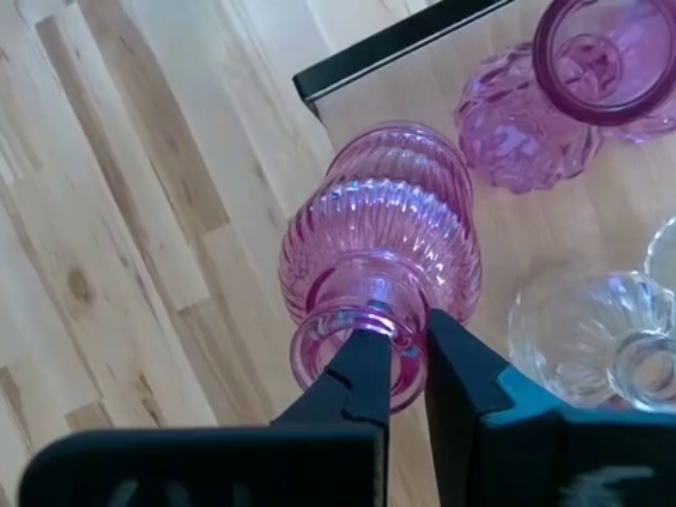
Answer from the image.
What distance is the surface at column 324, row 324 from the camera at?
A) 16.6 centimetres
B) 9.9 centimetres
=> B
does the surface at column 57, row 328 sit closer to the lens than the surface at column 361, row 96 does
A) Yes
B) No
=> B
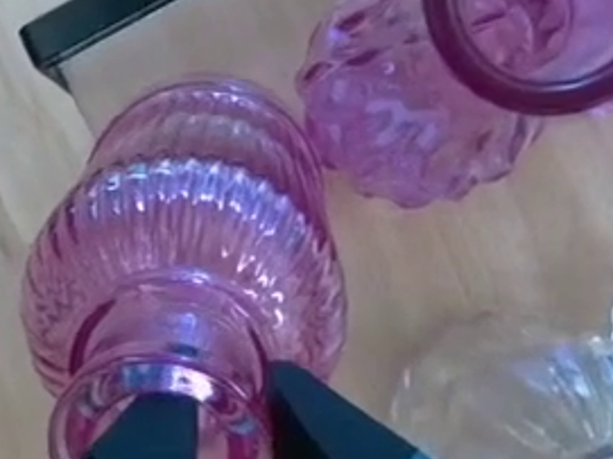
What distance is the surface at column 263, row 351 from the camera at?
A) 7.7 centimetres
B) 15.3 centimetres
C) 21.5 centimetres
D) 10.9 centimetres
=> D
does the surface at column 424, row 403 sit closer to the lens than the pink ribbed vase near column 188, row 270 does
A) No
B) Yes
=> A
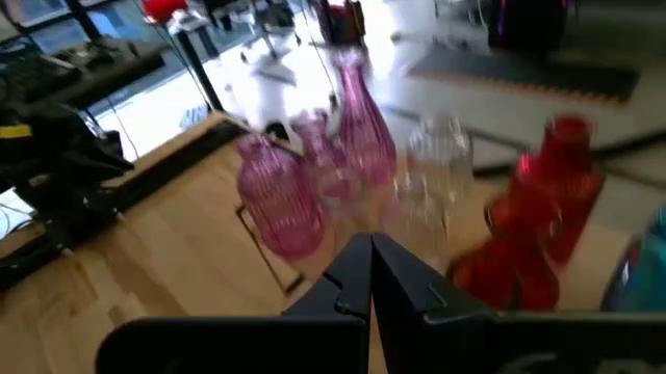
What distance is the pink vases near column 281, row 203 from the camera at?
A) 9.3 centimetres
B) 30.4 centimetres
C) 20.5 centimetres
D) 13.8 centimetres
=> B
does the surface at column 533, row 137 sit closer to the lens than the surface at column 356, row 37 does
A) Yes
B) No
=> A
